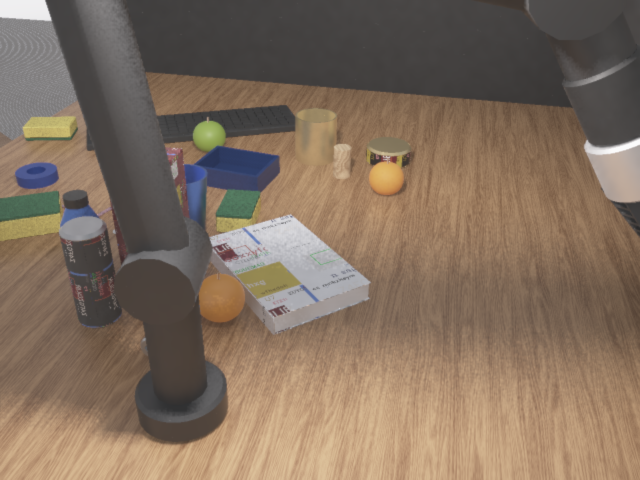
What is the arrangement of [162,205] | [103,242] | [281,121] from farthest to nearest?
[281,121]
[103,242]
[162,205]

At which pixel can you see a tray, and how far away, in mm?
(241, 165), 1199 mm

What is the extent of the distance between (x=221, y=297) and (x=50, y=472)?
0.862ft

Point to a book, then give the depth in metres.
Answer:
(287, 272), 0.861 metres

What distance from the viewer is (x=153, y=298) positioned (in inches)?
22.05

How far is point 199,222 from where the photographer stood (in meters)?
0.958

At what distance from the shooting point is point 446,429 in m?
0.667

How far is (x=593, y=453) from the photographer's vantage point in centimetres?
64.4

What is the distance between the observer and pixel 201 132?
48.24 inches

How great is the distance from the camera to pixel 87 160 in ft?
3.997

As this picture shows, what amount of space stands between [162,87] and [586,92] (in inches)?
50.43

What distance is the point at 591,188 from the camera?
3.788 feet

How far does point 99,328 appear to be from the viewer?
2.612 feet

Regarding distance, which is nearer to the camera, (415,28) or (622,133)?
(622,133)

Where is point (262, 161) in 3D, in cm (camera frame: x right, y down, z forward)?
(-10.5, -14.4, 117.9)

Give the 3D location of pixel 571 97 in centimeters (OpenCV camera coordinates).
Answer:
(19.9, -11.3, 50.8)

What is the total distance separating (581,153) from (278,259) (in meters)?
0.734

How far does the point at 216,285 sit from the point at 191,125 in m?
0.643

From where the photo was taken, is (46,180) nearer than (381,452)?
No
